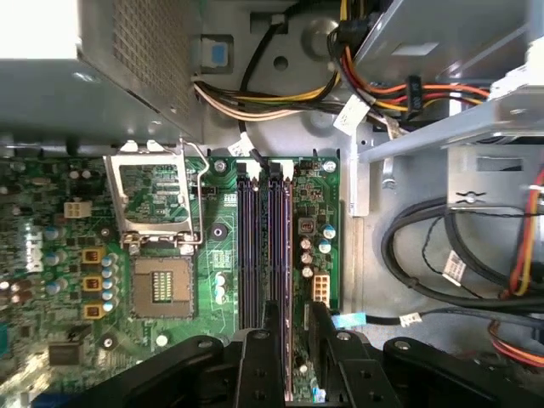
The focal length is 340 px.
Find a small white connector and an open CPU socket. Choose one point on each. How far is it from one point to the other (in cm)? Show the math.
Small white connector: pixel (320, 288), depth ~ 21.6 cm
Open CPU socket: pixel (162, 290), depth ~ 22.4 cm
Gap in the image plane ~ 10.5 cm
Depth gap = 22.4 - 21.6 = 0.8 cm
Distance = sqrt(gap in the image plane**2 + depth gap**2) = sqrt(10.5**2 + 0.8**2) = 10.5 cm
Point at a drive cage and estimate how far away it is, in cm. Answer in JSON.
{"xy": [442, 127], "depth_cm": 11.7}
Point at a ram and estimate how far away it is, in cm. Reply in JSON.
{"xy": [288, 256], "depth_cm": 21.0}
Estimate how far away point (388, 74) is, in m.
0.20
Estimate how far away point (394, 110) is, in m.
0.20
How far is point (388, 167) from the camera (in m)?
0.22
